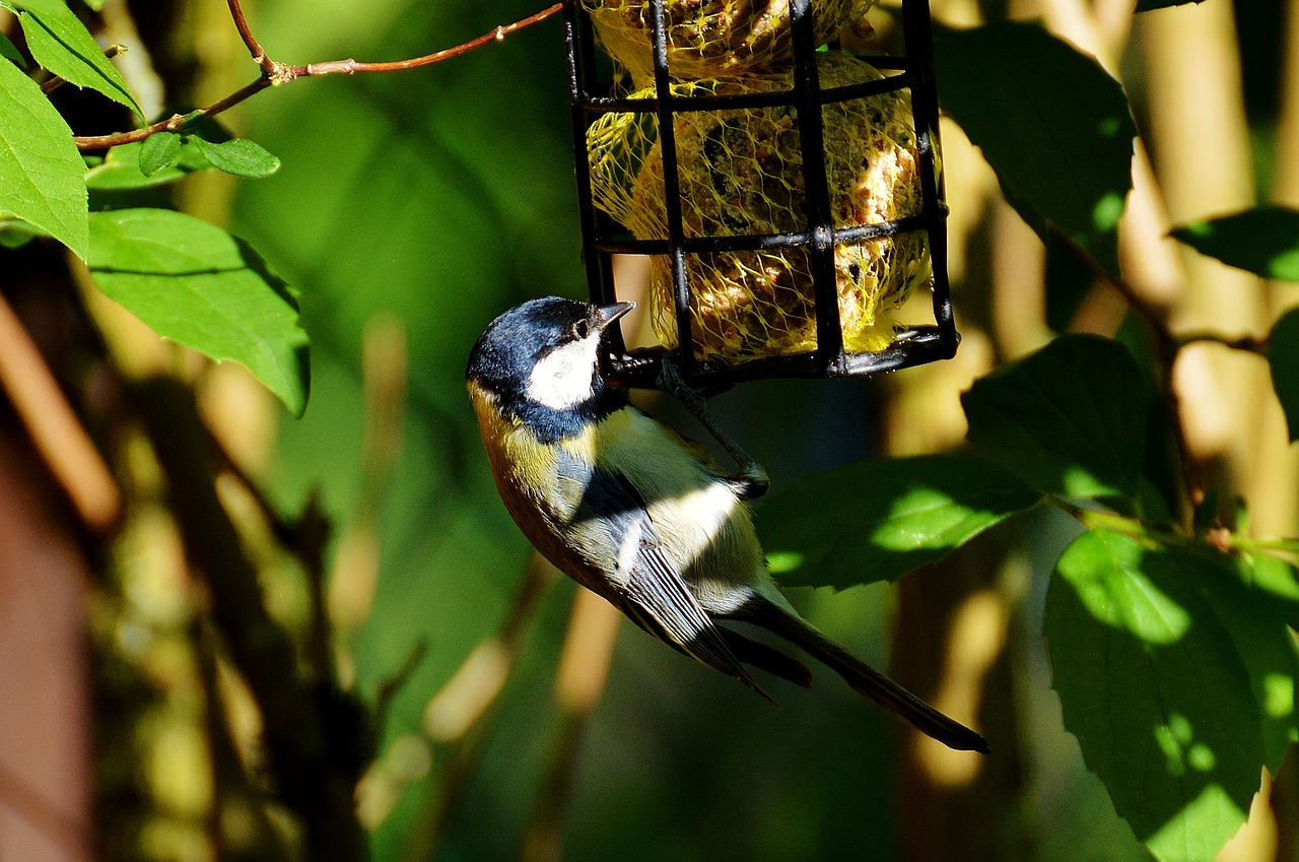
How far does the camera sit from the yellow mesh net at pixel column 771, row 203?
I'd say 37.0 cm.
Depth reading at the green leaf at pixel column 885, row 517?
34.9 cm or so.
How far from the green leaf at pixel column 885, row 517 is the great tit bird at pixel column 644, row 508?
The distance is about 10.6 cm.
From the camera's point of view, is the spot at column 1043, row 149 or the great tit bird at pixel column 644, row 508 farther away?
I think the great tit bird at pixel column 644, row 508.
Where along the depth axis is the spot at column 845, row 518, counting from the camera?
The spot at column 845, row 518 sits about 35.2 cm away.
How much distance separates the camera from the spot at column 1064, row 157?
35.1 cm or so.
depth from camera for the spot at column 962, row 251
Around 46.5 cm.
